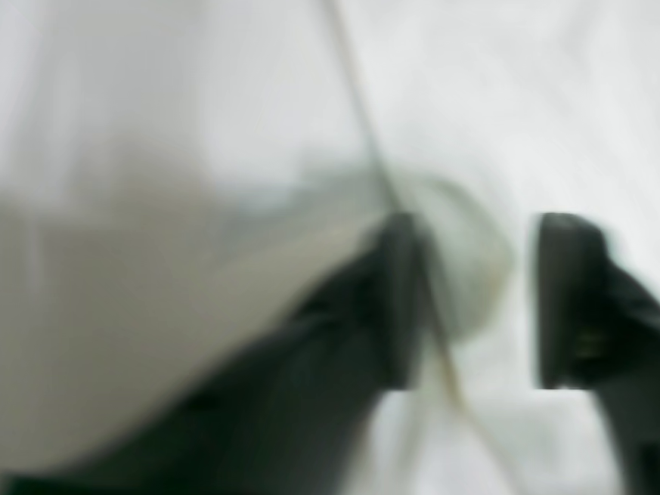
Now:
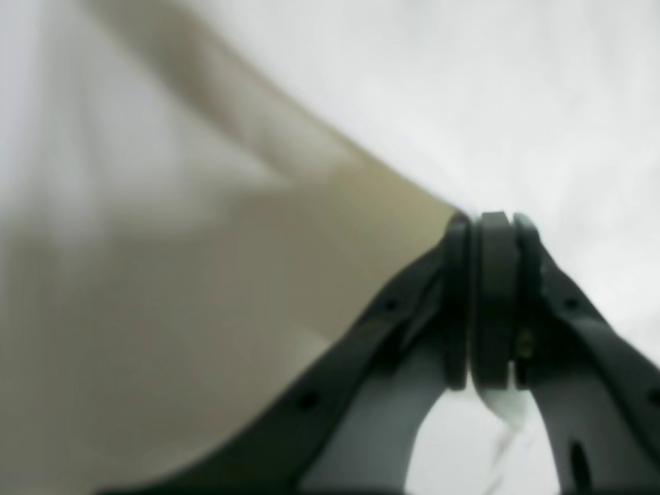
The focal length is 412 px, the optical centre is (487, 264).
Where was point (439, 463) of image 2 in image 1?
out of view
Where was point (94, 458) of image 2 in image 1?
out of view
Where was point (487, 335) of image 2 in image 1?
moved
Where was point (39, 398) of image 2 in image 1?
out of view
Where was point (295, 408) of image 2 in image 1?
on the gripper
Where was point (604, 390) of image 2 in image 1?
on the gripper
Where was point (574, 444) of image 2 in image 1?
on the gripper
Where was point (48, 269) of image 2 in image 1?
out of view
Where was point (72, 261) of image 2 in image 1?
out of view
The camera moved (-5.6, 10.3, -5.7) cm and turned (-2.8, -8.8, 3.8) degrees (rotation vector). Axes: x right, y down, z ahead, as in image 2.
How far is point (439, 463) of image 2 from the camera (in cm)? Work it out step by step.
Match in image 1: out of view, so can't triangulate
Estimated depth ≈ 13.5 cm
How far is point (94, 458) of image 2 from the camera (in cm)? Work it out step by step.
Match in image 1: out of view, so can't triangulate
Estimated depth ≈ 12.6 cm
